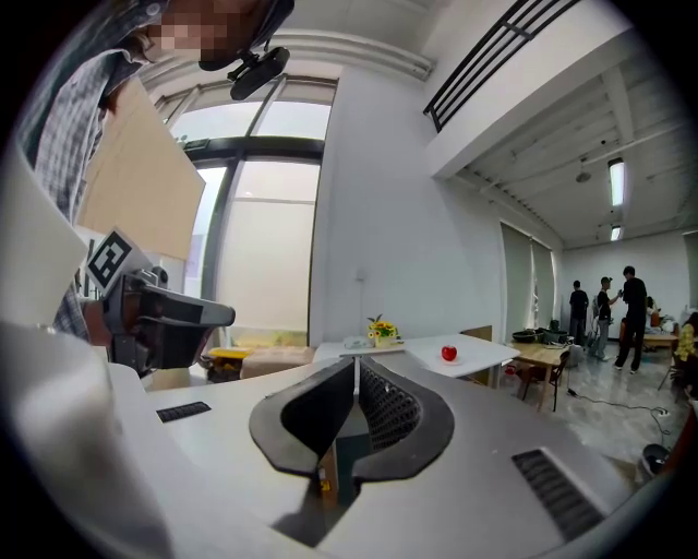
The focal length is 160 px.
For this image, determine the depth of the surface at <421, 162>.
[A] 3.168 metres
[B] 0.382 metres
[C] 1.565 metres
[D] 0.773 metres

[C]

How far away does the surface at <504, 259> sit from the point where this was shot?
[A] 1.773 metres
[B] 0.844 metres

[A]

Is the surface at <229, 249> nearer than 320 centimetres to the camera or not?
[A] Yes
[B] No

[A]

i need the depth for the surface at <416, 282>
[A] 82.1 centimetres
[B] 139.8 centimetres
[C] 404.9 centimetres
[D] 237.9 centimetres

[B]

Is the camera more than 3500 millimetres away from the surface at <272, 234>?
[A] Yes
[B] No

[B]

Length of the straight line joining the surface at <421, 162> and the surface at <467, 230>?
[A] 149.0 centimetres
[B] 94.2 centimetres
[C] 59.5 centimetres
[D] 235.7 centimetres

[B]

